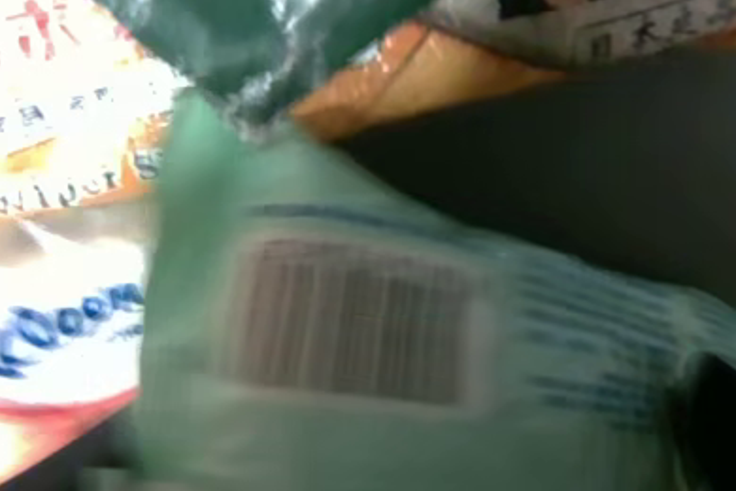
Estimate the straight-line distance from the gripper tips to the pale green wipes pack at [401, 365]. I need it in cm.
2.5cm
